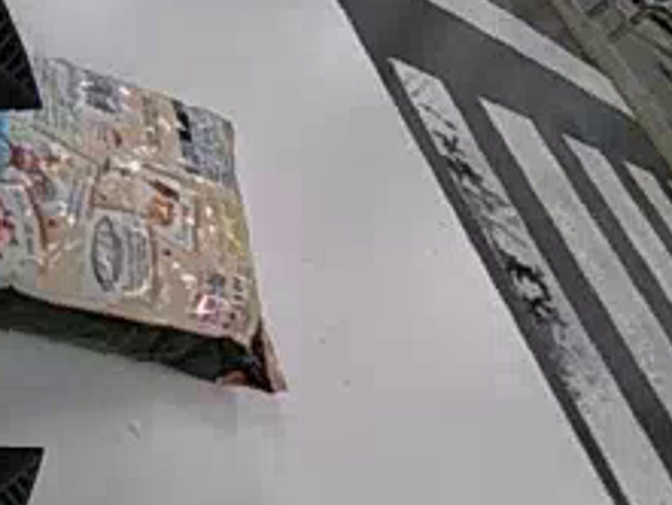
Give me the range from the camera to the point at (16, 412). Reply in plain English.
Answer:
The camera sees the point at (16, 412) at a depth of 24.7cm.
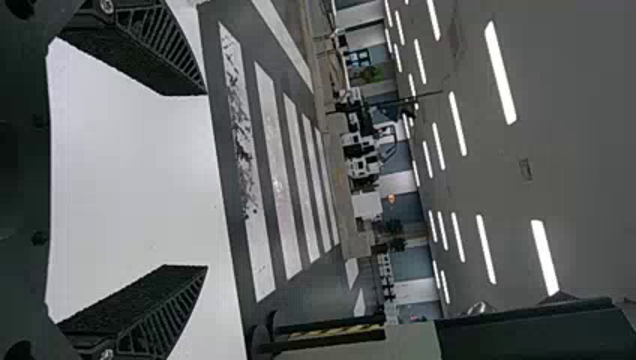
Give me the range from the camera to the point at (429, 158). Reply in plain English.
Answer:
The camera sees the point at (429, 158) at a depth of 1013.5cm.
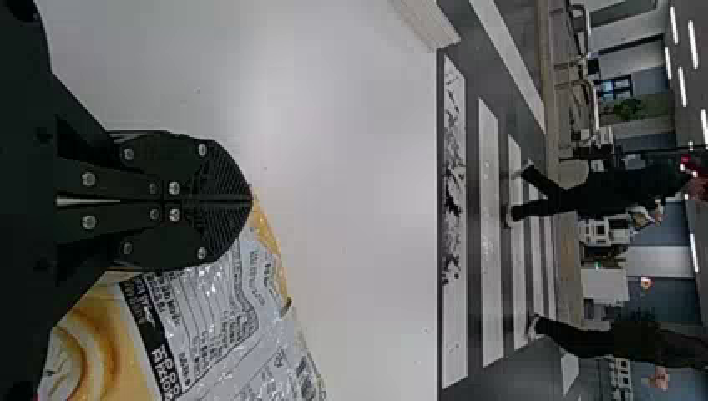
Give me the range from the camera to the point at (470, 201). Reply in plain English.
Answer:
The camera sees the point at (470, 201) at a depth of 281.8cm.
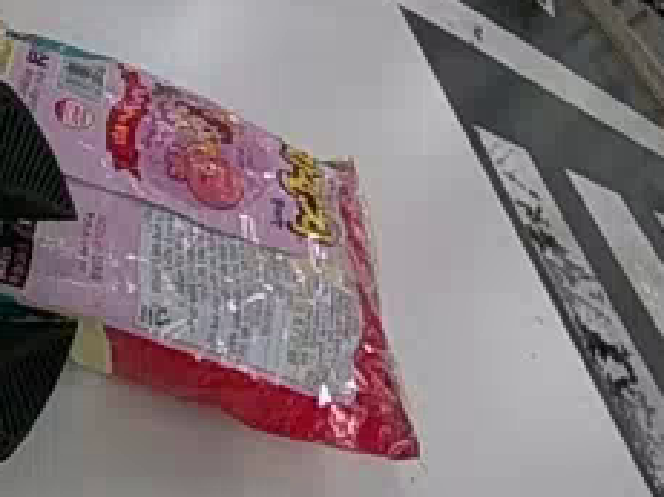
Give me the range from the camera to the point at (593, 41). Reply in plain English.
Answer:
The camera sees the point at (593, 41) at a depth of 621.2cm.
